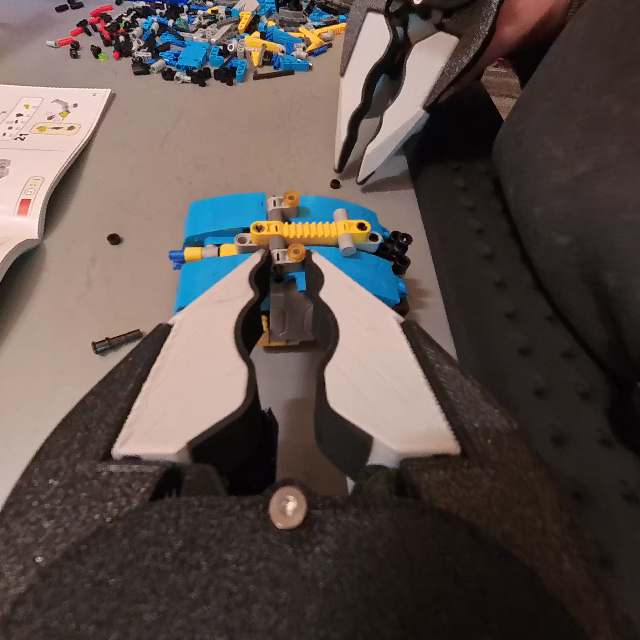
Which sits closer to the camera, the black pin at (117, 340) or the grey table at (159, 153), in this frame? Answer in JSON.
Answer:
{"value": "black pin"}
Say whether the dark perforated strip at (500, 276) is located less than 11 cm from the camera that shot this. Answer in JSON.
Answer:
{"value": false}
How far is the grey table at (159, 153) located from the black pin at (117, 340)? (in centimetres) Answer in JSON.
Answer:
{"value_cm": 17.0}
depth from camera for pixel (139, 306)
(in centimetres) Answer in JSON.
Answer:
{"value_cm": 19.1}
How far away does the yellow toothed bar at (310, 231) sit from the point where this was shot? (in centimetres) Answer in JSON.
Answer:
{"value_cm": 15.5}
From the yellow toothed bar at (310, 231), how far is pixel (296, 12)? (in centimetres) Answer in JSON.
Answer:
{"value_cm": 40.5}
